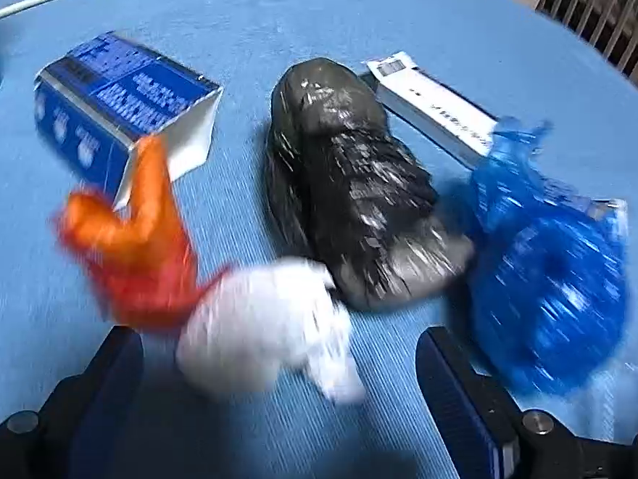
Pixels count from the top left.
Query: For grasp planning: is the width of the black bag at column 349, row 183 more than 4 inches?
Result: nope
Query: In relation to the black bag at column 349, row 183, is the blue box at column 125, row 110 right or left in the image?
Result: left
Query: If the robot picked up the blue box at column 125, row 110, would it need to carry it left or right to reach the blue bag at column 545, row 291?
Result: right
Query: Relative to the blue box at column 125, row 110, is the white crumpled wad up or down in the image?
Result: down
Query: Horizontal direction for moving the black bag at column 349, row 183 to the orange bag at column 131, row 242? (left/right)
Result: left
